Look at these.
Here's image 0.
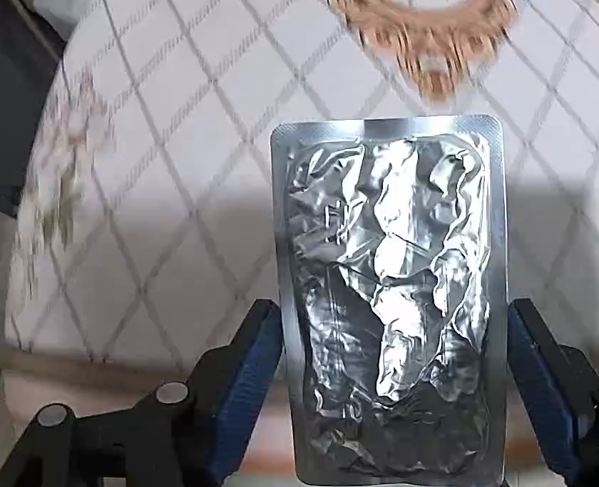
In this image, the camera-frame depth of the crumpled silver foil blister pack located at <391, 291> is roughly 12 centimeters.
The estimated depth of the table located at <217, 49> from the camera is 33 centimeters.
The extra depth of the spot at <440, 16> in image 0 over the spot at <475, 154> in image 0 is 22 centimeters.
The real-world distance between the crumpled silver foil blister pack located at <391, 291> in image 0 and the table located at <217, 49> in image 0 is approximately 29 centimeters.
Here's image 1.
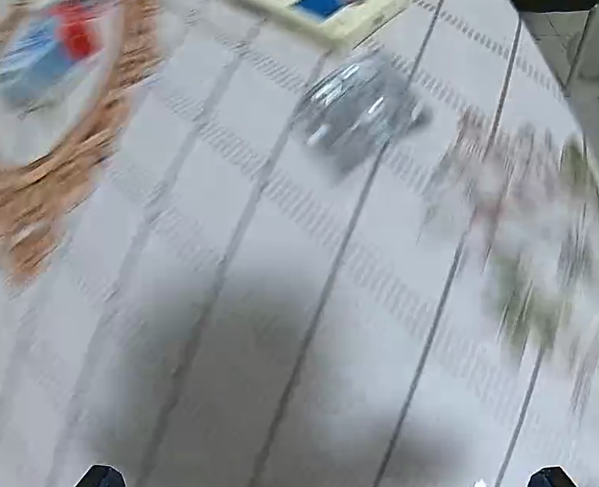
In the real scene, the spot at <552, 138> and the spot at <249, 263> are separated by 19 centimeters, point to point.
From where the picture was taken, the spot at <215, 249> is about 26 centimeters away.
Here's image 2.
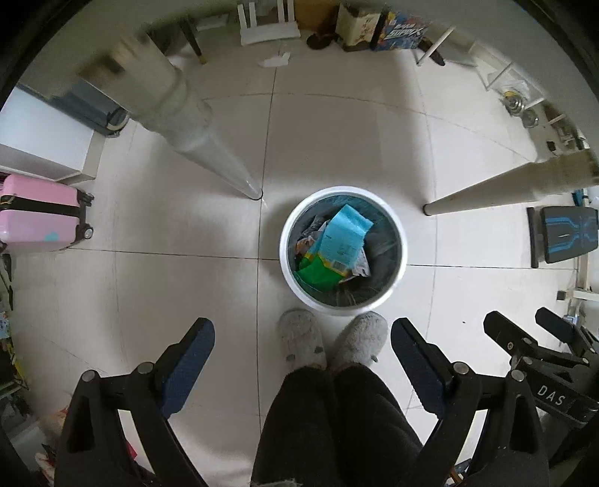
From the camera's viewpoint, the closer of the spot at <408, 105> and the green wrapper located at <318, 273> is the green wrapper located at <318, 273>.
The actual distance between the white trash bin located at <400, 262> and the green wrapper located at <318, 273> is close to 17 centimeters.
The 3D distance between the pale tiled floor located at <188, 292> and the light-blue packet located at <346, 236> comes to 52 centimeters.
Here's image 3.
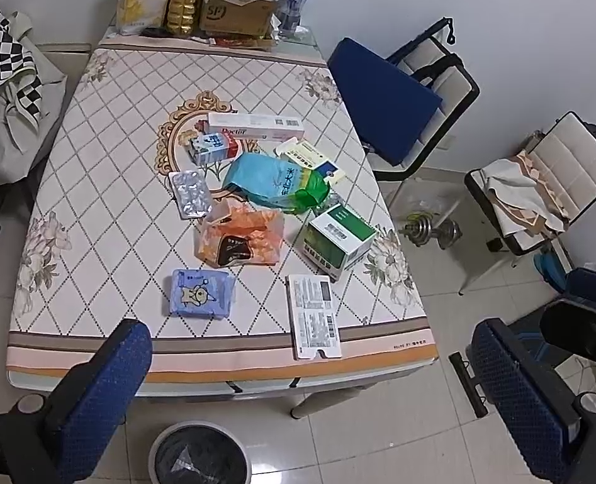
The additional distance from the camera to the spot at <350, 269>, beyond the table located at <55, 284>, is 17 centimeters.
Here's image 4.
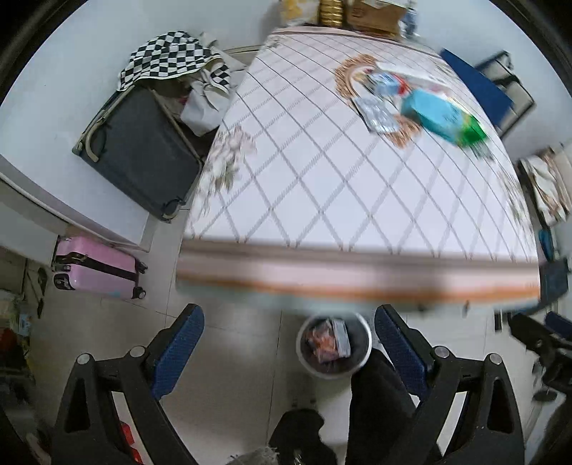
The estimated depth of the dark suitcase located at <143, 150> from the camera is 75 centimeters.
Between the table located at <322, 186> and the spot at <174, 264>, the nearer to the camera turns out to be the table located at <322, 186>.
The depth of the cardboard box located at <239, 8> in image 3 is 89 centimeters.
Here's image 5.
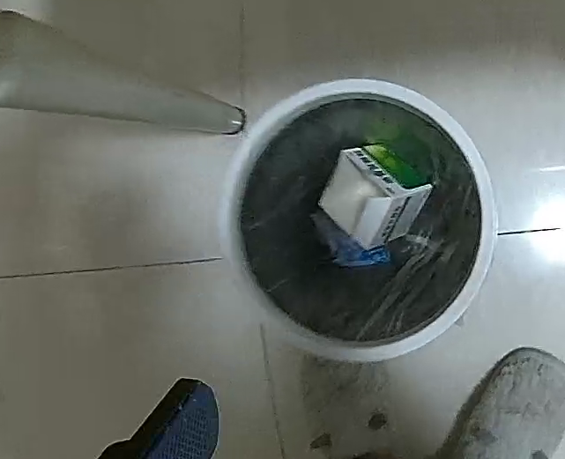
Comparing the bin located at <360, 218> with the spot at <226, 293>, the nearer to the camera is the bin located at <360, 218>.
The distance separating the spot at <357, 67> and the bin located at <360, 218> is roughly 24 centimeters.
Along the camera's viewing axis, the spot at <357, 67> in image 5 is 72 centimeters out.
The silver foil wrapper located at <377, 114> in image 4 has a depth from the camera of 32 centimeters.
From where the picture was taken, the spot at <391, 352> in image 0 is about 12 centimeters away.
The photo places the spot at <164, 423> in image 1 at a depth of 23 centimeters.
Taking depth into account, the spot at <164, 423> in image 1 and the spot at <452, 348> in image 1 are 15 centimeters apart.
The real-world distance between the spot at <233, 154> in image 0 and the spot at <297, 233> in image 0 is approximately 20 centimeters.
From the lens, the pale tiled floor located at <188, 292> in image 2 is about 67 centimeters away.
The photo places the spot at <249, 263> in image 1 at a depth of 25 centimeters.
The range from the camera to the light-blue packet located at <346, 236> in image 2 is 48 centimeters.
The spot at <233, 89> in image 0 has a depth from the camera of 32 centimeters.
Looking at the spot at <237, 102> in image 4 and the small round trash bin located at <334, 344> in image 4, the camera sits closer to the spot at <237, 102> in image 4.
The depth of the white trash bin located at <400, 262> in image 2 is 42 centimeters.
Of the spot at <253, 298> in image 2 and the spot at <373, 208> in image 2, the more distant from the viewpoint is the spot at <253, 298> in image 2.
